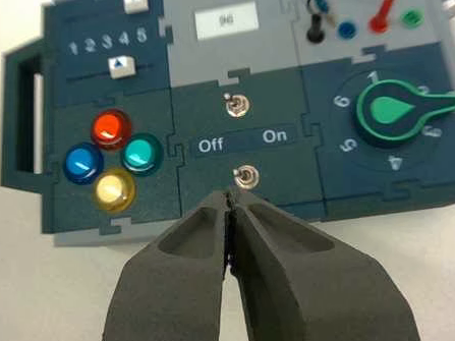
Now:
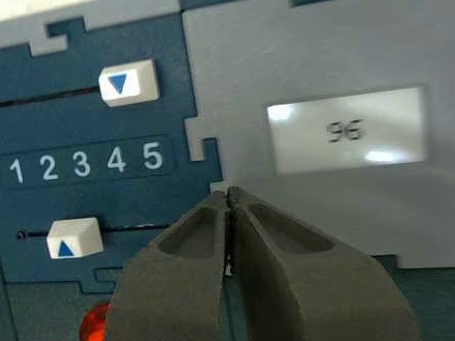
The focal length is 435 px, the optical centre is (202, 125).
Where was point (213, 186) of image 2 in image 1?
[168, 47]
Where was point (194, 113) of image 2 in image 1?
[162, 16]
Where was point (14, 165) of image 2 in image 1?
[73, 45]
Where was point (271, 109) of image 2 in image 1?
[195, 12]
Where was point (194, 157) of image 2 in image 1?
[161, 34]
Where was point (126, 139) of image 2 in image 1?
[130, 29]
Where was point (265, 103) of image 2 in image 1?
[193, 10]
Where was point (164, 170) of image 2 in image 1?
[146, 41]
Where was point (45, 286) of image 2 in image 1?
[76, 105]
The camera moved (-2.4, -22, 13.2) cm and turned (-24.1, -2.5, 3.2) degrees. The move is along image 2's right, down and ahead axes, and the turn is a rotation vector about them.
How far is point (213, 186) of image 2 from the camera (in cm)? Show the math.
Match in image 1: (168, 47)
Lens distortion: small
Corrected for the turn = (168, 47) rotated by (24.1, 2.5, -3.2) degrees = (172, -169)
Parallax in y = -169 - 186 = -355 px
Pixels from centre = -169 - 125 = -294 px
Depth = (focal length * move down - pixels from centre * move ahead) / parallax = (435 * (-22) - (-294) * 13.2) / (-355) = (-9570 - (-3880.8)) / (-355) = -5689.2 / (-355) = 16.0 cm
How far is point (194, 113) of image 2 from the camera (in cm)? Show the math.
Match in image 1: (162, 16)
Lens distortion: small
Corrected for the turn = (162, 16) rotated by (24.1, 2.5, -3.2) degrees = (161, -213)
Parallax in y = -213 - 113 = -326 px
Pixels from centre = -213 - 125 = -338 px
Depth = (focal length * move down - pixels from centre * move ahead) / parallax = (435 * (-22) - (-338) * 13.2) / (-326) = (-9570 - (-4461.6)) / (-326) = -5108.4 / (-326) = 15.7 cm
